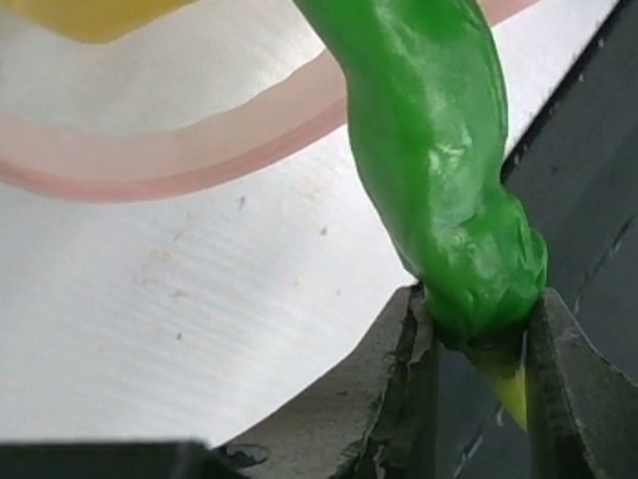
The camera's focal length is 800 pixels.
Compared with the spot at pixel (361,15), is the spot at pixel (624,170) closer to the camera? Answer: No.
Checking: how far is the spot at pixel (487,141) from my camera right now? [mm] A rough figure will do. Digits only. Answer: 117
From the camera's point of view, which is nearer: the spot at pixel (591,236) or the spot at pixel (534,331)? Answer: spot at pixel (534,331)
